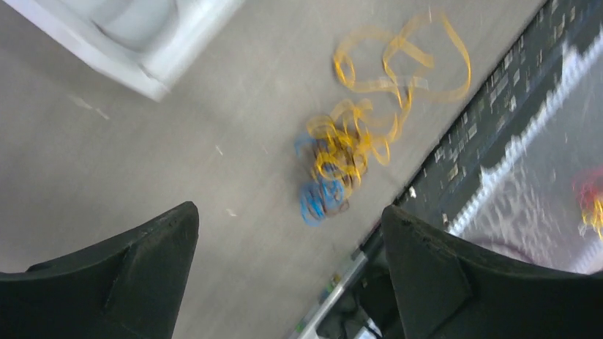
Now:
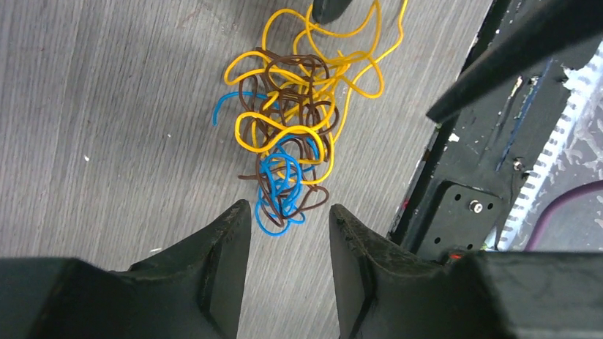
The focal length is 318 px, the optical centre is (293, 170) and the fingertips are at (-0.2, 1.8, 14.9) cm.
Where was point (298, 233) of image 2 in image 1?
[320, 228]
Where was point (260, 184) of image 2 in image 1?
[312, 192]
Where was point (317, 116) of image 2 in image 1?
[352, 165]
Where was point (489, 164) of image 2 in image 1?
[430, 214]
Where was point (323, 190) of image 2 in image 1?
[347, 204]
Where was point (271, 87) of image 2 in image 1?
[334, 144]
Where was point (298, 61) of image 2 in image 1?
[349, 133]
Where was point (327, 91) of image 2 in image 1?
[361, 153]
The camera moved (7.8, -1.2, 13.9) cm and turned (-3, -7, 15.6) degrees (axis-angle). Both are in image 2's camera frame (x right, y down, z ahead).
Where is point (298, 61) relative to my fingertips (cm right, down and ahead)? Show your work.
In image 1: (349, 133)
Lens distortion: small
With the camera's turn undone = (349, 133) rotated by (3, 7, -15.6) degrees = (375, 95)
Disparity in x = 375 - 298 = 77 px
Pixels from centre = 375 - 293 = 82 px
Depth = (focal length * move right - pixels from centre * move ahead) / disparity = (318 * 7.8 - 82 * 13.9) / 77 = (2480.4 - 1139.8) / 77 = 1340.6 / 77 = 17.4 cm
Right of the camera = (x - centre x) * depth / focal length = (298 - 293) * 17.4 / 318 = 0.3 cm
Down from the camera = (y - centre y) * depth / focal length = (61 - 170) * 17.4 / 318 = -6.0 cm
Offset = (right, down, depth) - fingertips = (0.3, -6.0, 17.4) - (-0.2, 1.8, 14.9) = (0.5, -7.8, 2.5) cm
Between the fingers? no
